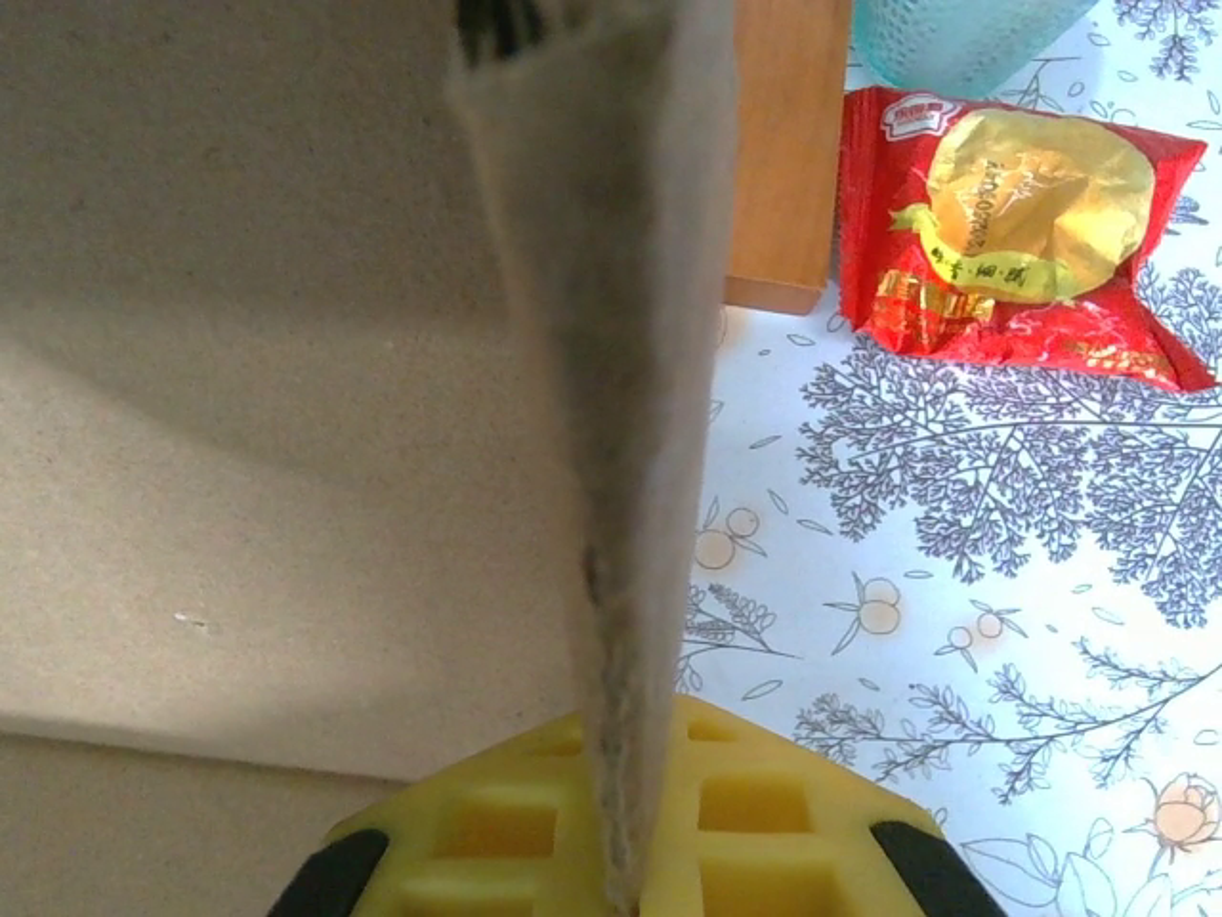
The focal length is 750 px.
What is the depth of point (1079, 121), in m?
0.202
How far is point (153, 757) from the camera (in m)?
0.176
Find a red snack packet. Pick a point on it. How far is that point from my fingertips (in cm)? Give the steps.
Where the fingertips would meet: at (626, 742), depth ≈ 9.3 cm
Red snack packet: at (1003, 224), depth ≈ 19.9 cm
Ahead = object depth − fingertip depth = 19.9 − 9.3 = 10.6 cm
Right of the fingertips ≈ 10.3 cm
Down from the fingertips ≈ -9.8 cm
Total distance = √(ahead² + right² + down²) = √(10.6² + 10.3² + (-9.8)²) = 17.7 cm
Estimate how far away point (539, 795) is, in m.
0.071
